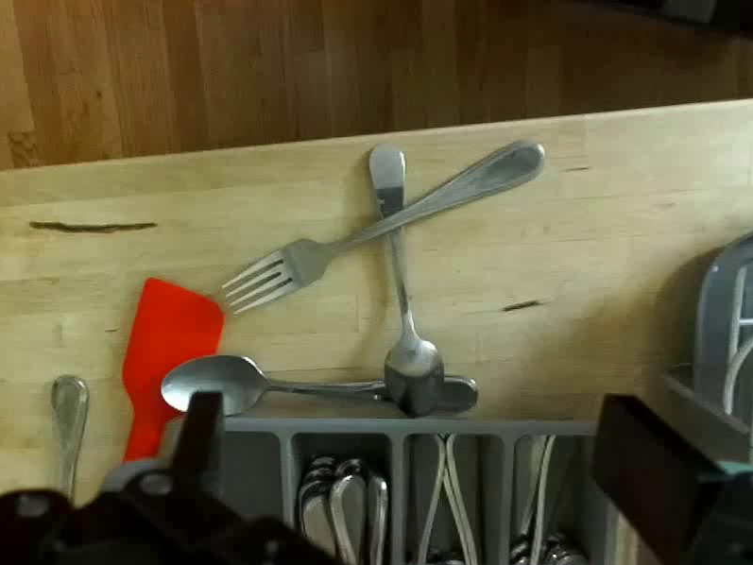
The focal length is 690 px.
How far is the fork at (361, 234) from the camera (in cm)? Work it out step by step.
Physical span ≈ 20.3 cm
Edges: (224, 300), (542, 149)
Apparent span = √((542 − 224)² + (300 − 149)²) = 352 px
Depth = focal length × physical span ÷ apparent span = 690 × 20.3 ÷ 352 = 39.8 cm
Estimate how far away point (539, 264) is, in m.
0.40
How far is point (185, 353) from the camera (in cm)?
43.9
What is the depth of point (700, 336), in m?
0.37
